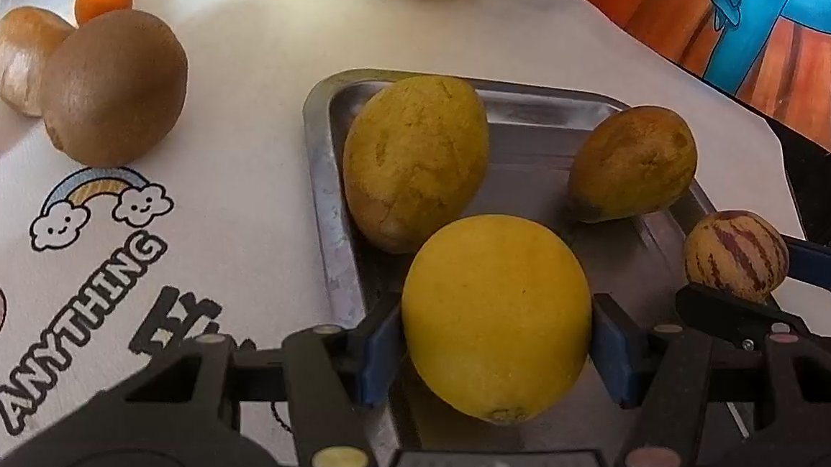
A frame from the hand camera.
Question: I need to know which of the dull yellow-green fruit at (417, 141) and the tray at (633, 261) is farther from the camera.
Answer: The tray, it's more distant.

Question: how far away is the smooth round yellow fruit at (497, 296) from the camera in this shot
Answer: 12.6 cm, roughly.

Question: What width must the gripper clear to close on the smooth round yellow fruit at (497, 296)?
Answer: I'd estimate 4.8 cm.

